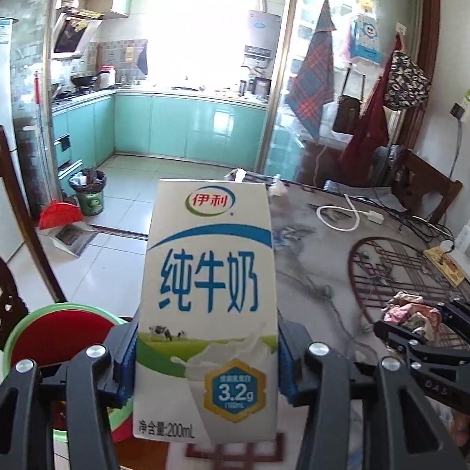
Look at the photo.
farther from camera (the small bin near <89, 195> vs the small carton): the small bin
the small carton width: 0.051 m
